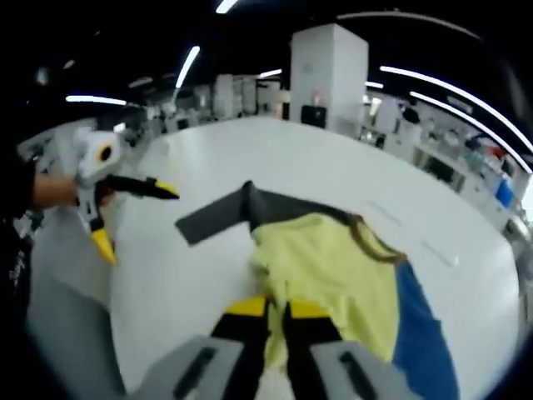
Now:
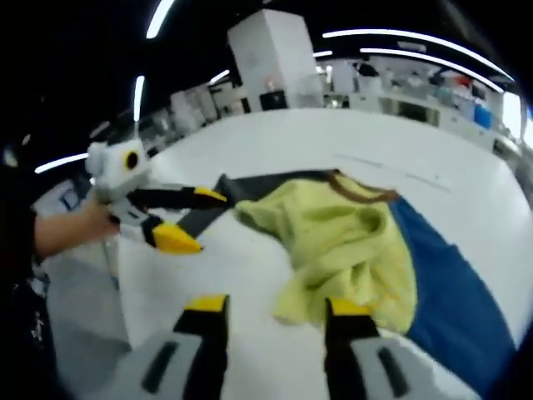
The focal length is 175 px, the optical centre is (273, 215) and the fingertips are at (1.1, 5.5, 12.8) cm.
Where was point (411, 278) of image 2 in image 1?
[393, 338]
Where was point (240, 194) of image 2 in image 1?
[259, 209]
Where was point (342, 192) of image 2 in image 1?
[359, 242]
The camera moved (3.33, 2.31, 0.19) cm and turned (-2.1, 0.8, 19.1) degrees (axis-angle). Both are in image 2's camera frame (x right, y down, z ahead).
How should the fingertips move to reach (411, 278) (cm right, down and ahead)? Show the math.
Same point in image 1: (393, 338)
Lens distortion: too large to triangulate
Estimated depth ≈ 13.6 cm
Right of the camera ≈ 15.0 cm
Down from the camera ≈ 6.8 cm
From the fingertips = (right, down, depth) - fingertips = (15.0, 6.8, 13.6) - (1.1, 5.5, 12.8) = (13.9, 1.3, 0.8) cm
Between the fingers? no
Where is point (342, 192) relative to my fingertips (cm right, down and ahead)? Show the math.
Same point in image 1: (359, 242)
Lens distortion: too large to triangulate
Estimated depth ≈ 27.1 cm
Right of the camera ≈ 11.5 cm
Down from the camera ≈ -3.8 cm
From the fingertips = (right, down, depth) - fingertips = (11.5, -3.8, 27.1) - (1.1, 5.5, 12.8) = (10.4, -9.3, 14.3) cm
Between the fingers? no
